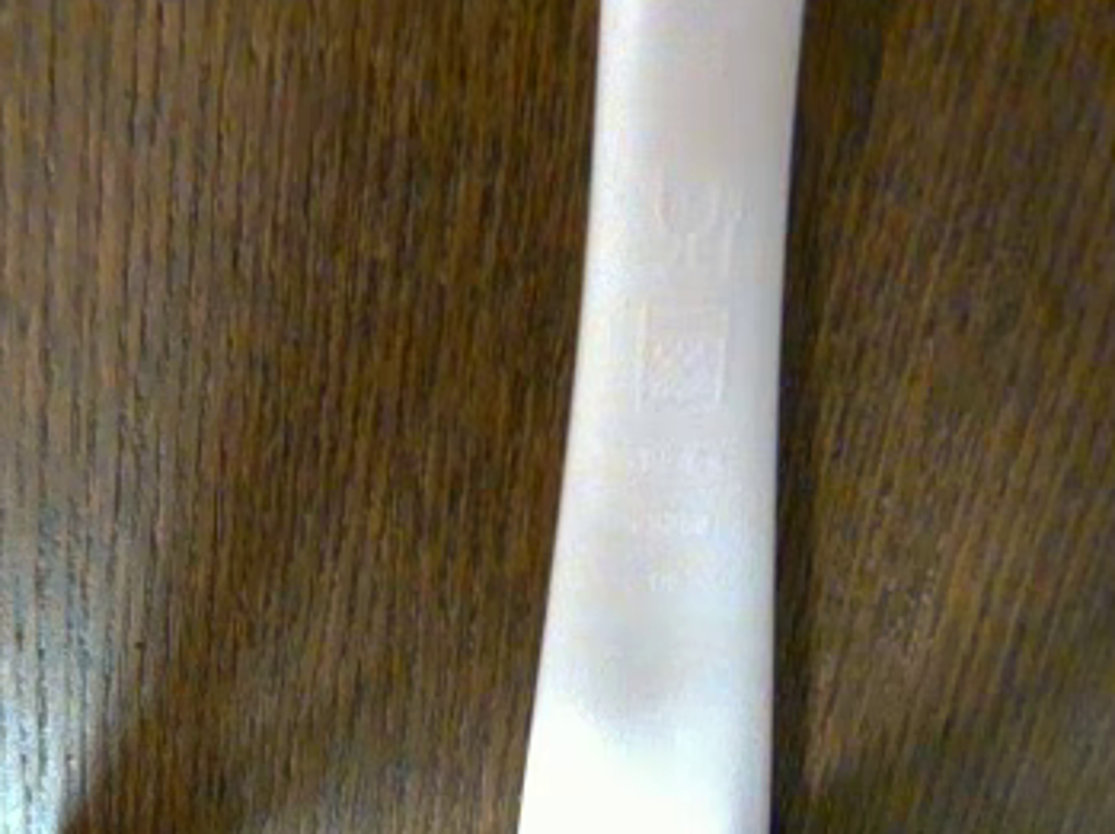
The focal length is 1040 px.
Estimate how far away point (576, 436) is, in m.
0.077
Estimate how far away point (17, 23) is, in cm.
6.7
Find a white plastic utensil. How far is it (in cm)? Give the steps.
Pixel: (646, 794)
Opposite edges: (561, 528), (771, 543)
Size in pixels = sqrt((771 - 561)^2 + (543 - 528)^2) = 211 px
Actual size: about 1.6 cm
Distance = focal length * actual size / size in pixels = 1040 * 1.6 / 211 = 7.9 cm
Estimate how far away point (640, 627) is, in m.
0.080
